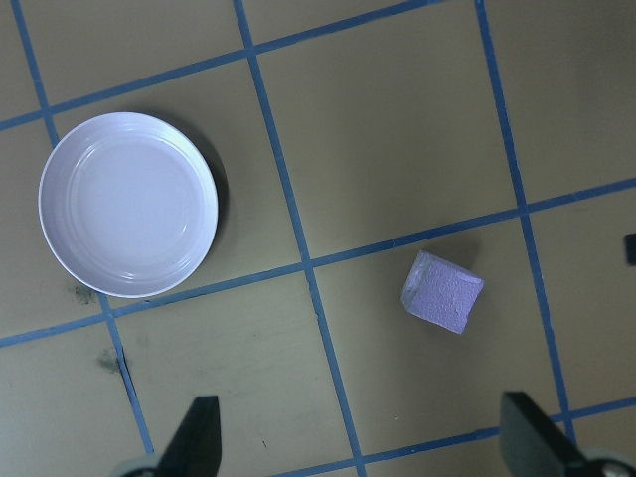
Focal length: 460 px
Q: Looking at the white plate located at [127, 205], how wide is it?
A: 194mm
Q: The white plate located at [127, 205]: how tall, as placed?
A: 24mm
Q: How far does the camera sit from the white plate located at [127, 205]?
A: 514mm
